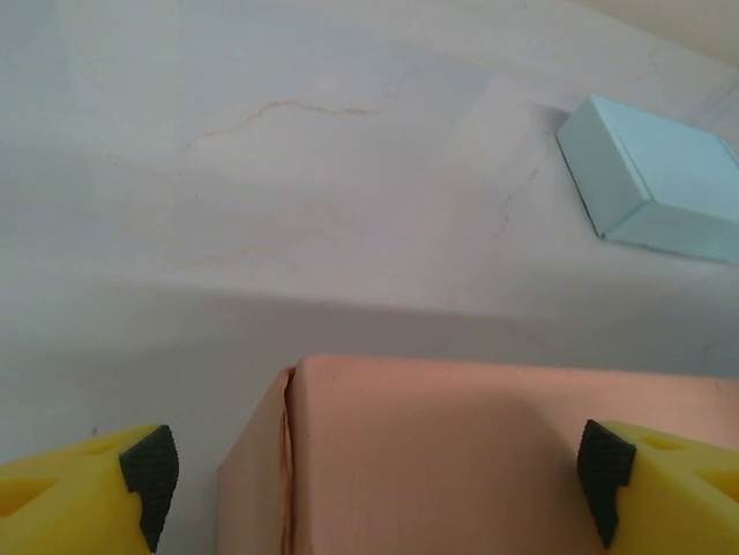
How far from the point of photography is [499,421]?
0.321 feet

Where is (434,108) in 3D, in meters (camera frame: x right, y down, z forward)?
(0.046, -0.119, 0.321)

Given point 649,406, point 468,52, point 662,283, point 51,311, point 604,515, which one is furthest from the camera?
point 468,52

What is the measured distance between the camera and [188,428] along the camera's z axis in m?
0.164

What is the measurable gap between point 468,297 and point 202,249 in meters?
0.137

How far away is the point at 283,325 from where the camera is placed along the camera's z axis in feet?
0.648

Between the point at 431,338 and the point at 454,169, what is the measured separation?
126 mm

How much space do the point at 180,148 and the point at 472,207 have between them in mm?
170

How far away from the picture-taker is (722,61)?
0.649 m

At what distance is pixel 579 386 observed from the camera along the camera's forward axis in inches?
4.37

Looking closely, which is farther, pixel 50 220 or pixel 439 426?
pixel 50 220

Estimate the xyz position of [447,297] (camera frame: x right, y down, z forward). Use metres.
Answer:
(0.041, 0.011, 0.240)

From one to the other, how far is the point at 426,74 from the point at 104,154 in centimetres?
23.2

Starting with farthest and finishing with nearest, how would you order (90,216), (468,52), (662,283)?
(468,52) → (662,283) → (90,216)

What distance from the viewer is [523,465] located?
9.4 cm

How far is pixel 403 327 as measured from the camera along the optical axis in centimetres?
22.0

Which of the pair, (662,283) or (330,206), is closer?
(330,206)

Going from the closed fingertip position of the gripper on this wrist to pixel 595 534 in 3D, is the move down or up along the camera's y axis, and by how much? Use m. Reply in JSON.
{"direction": "down", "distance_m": 0.017}

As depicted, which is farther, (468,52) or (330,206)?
(468,52)

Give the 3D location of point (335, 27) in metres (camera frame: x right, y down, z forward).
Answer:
(-0.025, -0.180, 0.325)

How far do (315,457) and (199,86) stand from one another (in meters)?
0.232

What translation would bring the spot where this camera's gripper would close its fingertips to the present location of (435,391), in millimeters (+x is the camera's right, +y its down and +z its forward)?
(12, -11, 3)

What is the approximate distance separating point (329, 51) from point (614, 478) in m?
0.304

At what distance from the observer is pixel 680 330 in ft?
0.993

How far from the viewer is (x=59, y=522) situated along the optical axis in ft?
0.202

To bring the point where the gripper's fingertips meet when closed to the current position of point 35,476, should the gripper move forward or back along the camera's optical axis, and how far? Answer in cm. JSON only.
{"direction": "back", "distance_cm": 2.3}

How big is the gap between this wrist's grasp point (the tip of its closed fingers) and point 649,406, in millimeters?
74
